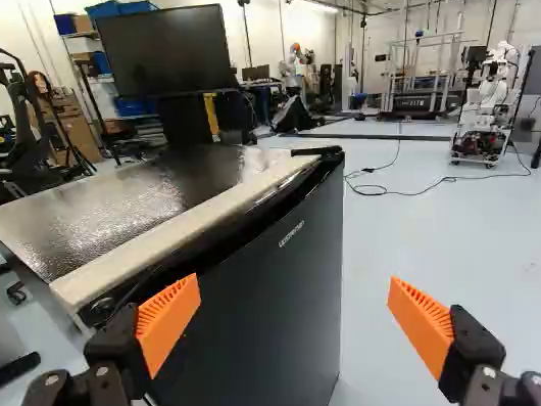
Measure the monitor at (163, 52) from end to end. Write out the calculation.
Actual size ≈ 158.5 cm
Edges: (108, 59), (227, 46)
Apparent size = sqrt((227 - 108)^2 + (59 - 46)^2) = 120 px
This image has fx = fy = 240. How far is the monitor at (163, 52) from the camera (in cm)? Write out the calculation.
Depth = focal length * actual size / apparent size = 240 * 158.5 / 120 = 317.0 cm
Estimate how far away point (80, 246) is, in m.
0.246
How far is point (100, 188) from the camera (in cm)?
39.4
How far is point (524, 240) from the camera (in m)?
1.515
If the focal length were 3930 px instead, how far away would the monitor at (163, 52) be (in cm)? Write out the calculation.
Depth = focal length * actual size / apparent size = 3930 * 158.5 / 120 = 5190.9 cm
